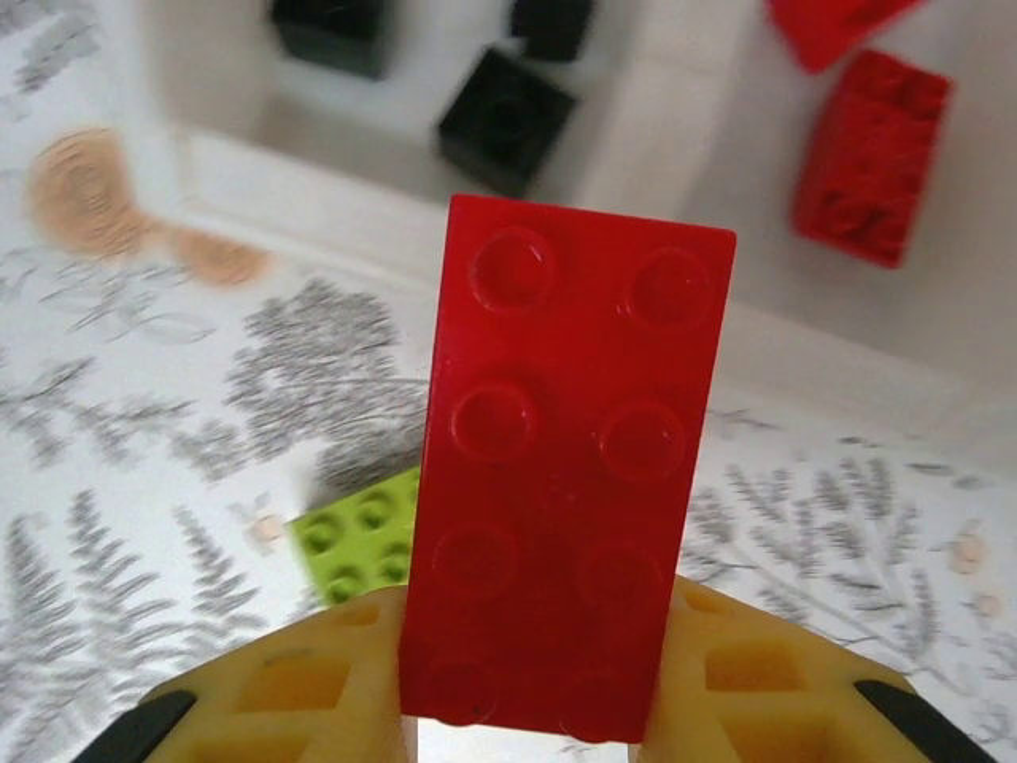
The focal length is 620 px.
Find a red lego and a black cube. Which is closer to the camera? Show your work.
Red lego: pixel (580, 317), depth ~ 7.2 cm
Black cube: pixel (499, 131), depth ~ 17.8 cm
Depths: 7.2 < 17.8
Answer: red lego
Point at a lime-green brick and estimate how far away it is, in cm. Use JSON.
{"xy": [355, 544], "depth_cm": 17.4}
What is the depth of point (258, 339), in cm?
19.3
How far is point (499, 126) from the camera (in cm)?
17.8
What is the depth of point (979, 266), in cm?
21.1
